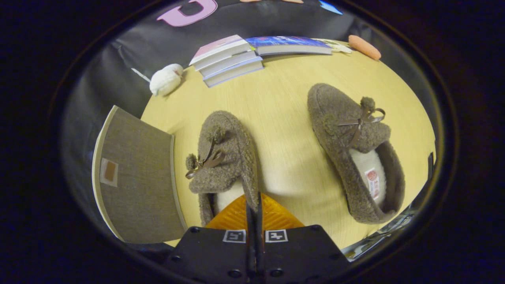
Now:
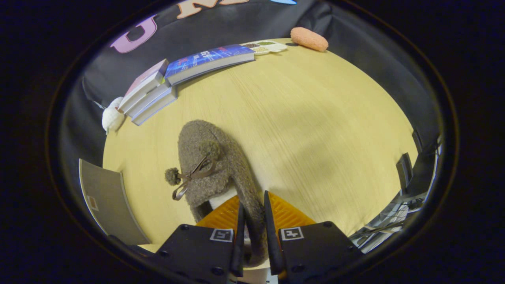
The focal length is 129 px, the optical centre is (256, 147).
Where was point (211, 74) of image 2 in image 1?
[298, 56]
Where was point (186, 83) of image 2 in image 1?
[273, 57]
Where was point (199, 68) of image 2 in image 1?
[290, 47]
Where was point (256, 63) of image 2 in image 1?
[336, 58]
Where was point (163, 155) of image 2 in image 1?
[263, 115]
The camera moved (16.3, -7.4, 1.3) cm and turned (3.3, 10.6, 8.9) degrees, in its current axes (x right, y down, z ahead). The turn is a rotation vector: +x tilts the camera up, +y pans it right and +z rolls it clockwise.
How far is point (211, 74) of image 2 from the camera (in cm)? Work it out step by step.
Match in image 1: (298, 56)
Lens distortion: too large to triangulate
Depth by eye ~ 32.0 cm
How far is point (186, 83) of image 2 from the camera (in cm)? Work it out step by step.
Match in image 1: (273, 57)
Lens distortion: too large to triangulate
Depth by eye ~ 32.5 cm
